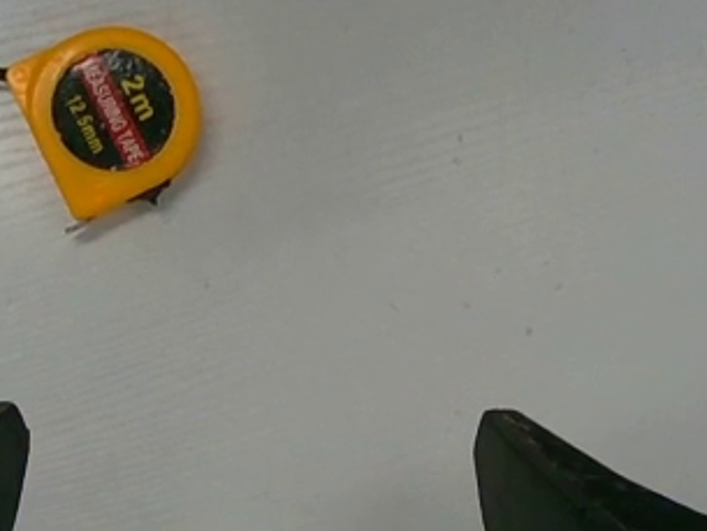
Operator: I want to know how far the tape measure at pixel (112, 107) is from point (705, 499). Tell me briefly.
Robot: My estimate is 25.8 centimeters.
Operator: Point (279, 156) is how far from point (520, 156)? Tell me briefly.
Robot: Approximately 8.8 centimeters.
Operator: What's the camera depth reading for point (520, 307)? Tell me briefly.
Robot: 33.5 centimeters.
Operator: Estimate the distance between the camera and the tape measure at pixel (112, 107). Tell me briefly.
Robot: Maybe 29.4 centimeters.
